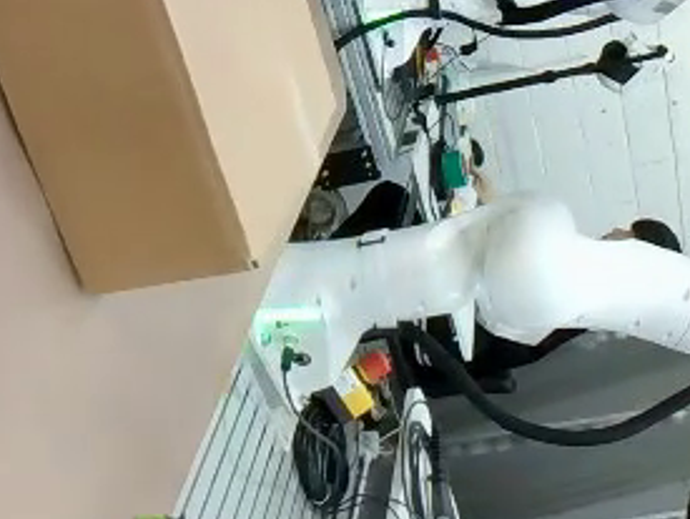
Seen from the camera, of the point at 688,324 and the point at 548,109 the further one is the point at 548,109.
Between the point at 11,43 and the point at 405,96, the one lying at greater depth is the point at 405,96.
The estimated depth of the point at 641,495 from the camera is 3.36 metres.
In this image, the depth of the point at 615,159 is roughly 3.62 metres.
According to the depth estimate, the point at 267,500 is 1.03 metres from the camera.
